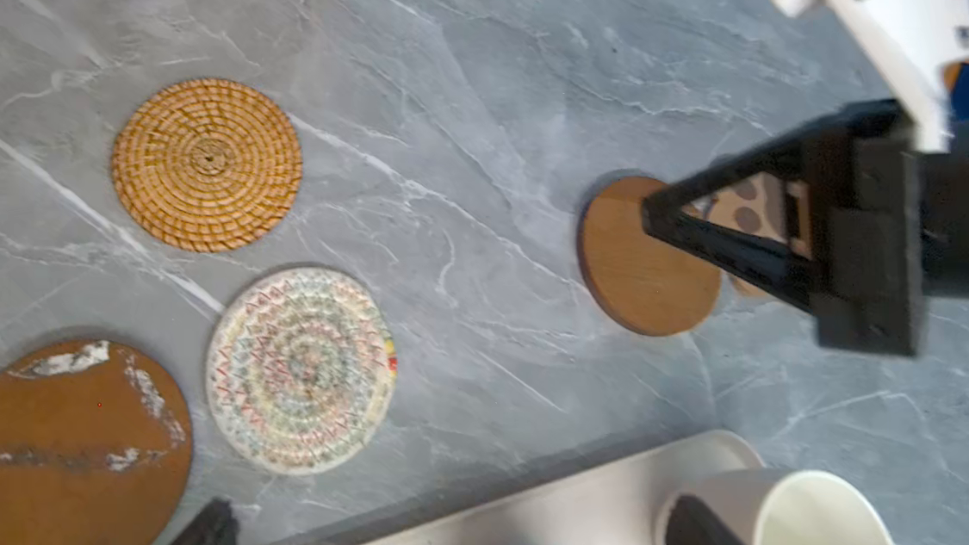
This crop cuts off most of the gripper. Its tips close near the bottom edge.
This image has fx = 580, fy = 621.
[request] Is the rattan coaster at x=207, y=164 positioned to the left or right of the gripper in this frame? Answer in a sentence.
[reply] That's left.
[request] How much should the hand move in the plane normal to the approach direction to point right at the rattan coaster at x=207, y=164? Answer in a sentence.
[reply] Move the gripper 147 mm to the left and 51 mm down.
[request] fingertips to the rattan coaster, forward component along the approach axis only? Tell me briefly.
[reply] About 267 mm, forward only.
